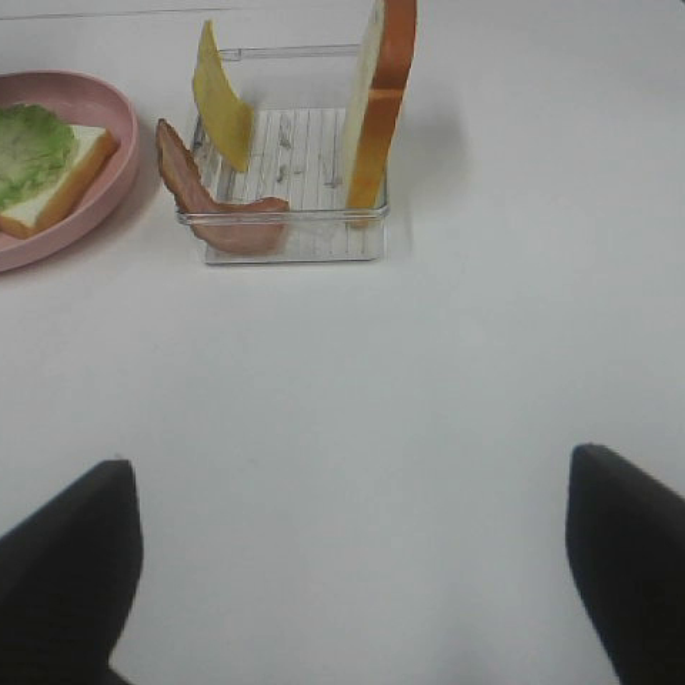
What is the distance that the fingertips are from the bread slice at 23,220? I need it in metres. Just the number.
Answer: 0.429
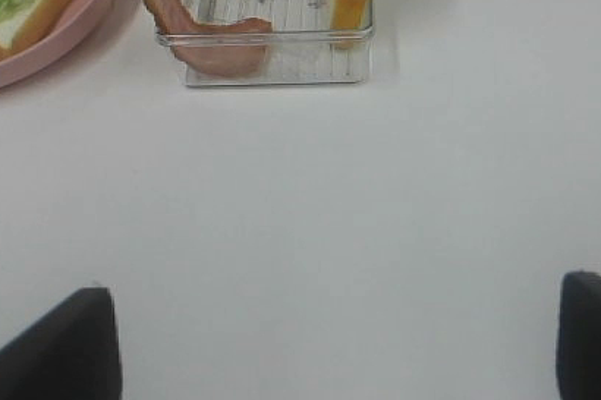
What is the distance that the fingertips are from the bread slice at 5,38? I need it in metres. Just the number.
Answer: 0.429
